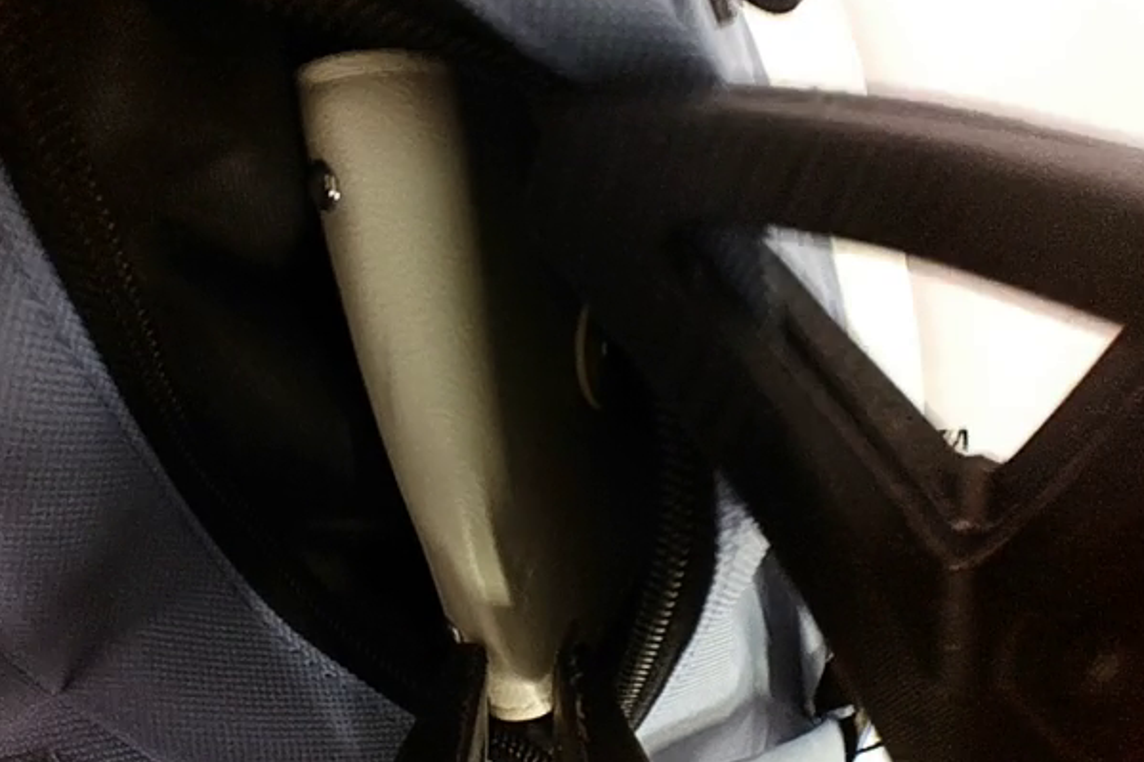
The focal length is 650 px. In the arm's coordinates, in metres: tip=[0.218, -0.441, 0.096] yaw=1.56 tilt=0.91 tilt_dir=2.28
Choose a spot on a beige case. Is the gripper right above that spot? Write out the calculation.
Beige case: at (463, 331)
Going straight down, the gripper lands at: (532, 663)
Gap right in the image ≈ -0.022 m
Gap up in the image ≈ 0.051 m
Image right, in the arm's axes = (cos(yaw), sin(yaw)) = (cos(1.56), sin(1.56)) = (0.011, 1.000)
Image up, in the arm's axes = (-sin(yaw), cos(yaw)) = (-1.000, 0.011)
Move = gap right · image right + gap up · image up = -0.022 · (0.011, 1.000) + 0.051 · (-1.000, 0.011) = (-0.051, -0.021) m
New position = tip + move = (0.218, -0.441) + (-0.051, -0.021) = (0.167, -0.462) m
Length of the move = √((-0.051)² + (-0.021)²) = 0.055 m
Lined up (within 0.02 m)? 0.055 ≥ 0.02, so no
